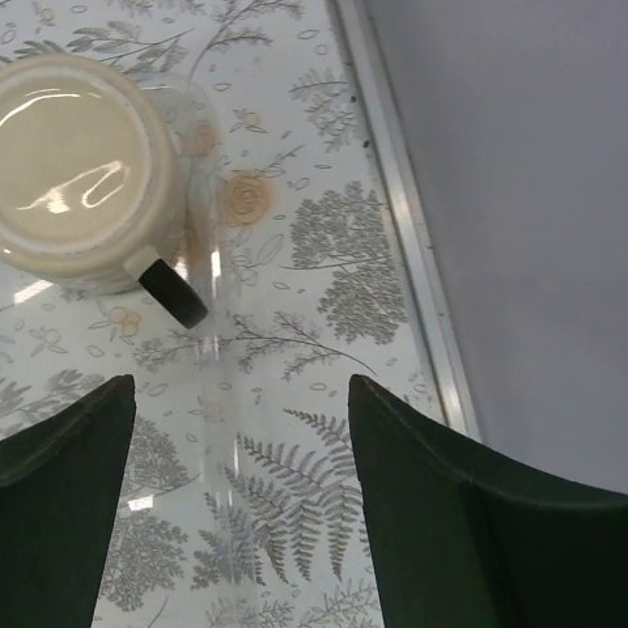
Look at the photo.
[request] Relative to the TCP, is the mug @ [66, 182] off to the right? Reply YES or NO.
[reply] NO
[request] How far to go forward till I'm level with the mug @ [66, 182] in cm?
[reply] around 7.6 cm
